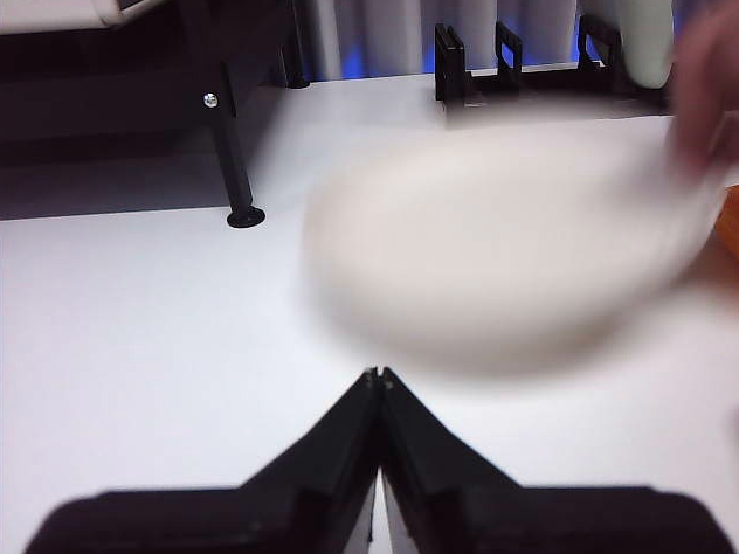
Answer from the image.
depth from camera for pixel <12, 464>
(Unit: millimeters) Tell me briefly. I'd estimate 237 mm.
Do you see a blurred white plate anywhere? Yes
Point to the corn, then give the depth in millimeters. I can't see the corn here.
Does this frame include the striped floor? No
